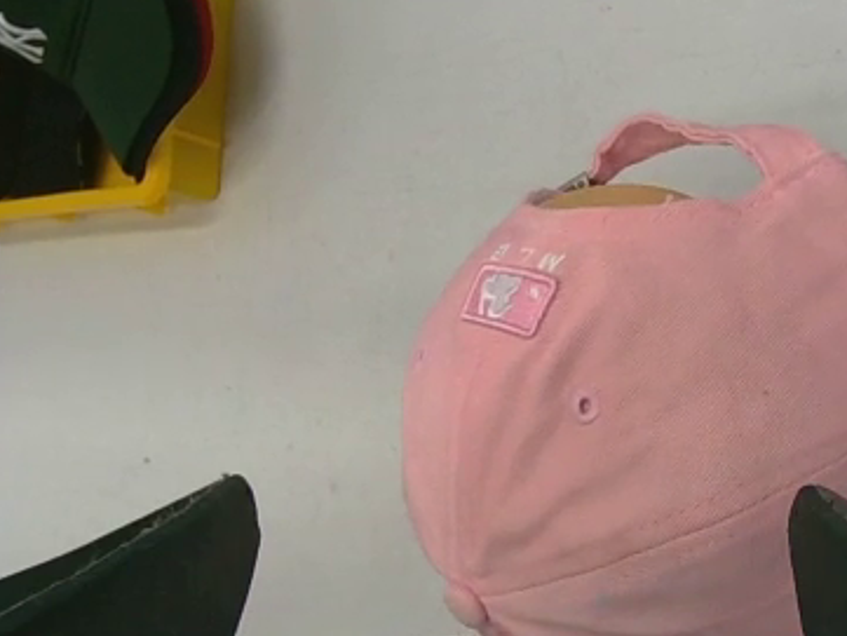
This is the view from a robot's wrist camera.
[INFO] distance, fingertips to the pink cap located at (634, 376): 3.0 in
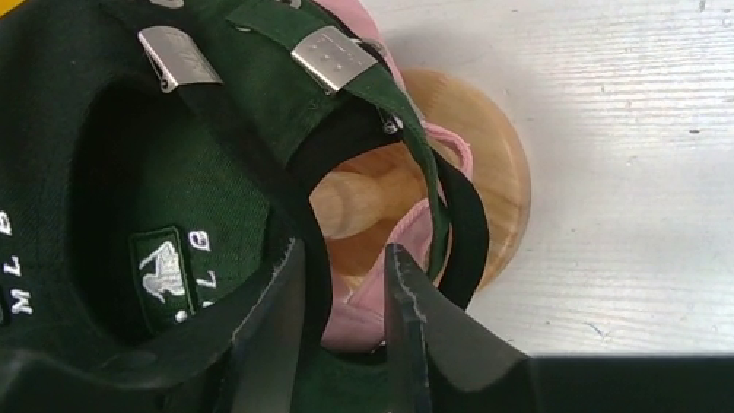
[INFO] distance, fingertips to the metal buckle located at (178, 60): 2.7 in
